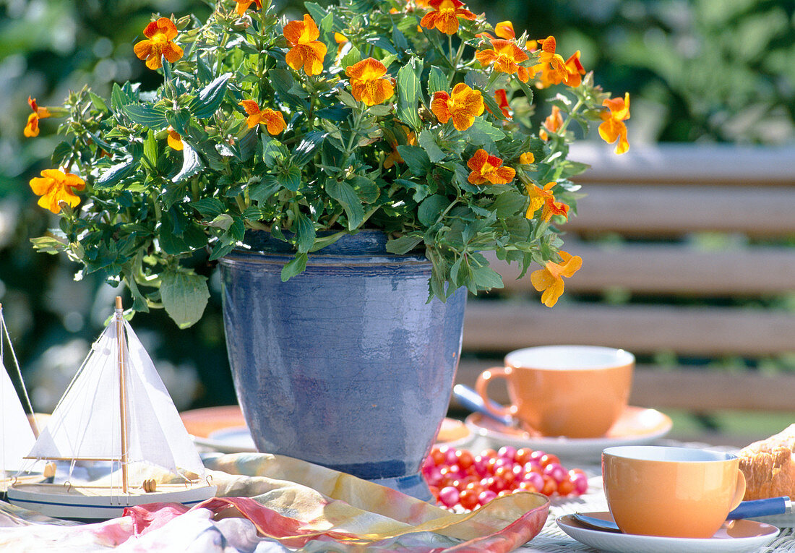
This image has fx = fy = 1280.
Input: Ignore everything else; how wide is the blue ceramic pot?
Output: ~15.9 cm
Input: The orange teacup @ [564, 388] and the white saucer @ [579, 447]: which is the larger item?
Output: the white saucer
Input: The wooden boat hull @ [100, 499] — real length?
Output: ~13.1 cm
